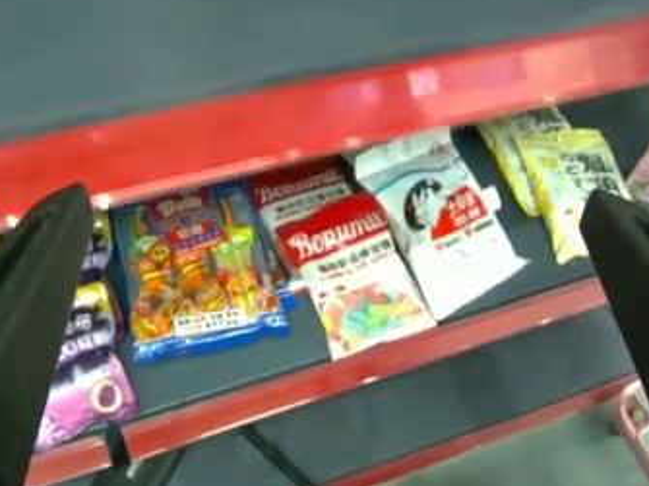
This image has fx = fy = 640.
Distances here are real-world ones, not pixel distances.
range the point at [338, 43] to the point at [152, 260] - 16 inches
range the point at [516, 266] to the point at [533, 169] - 6 inches
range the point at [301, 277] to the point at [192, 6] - 15 inches
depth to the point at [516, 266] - 30 inches
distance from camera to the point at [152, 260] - 27 inches
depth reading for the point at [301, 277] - 27 inches
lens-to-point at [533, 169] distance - 32 inches
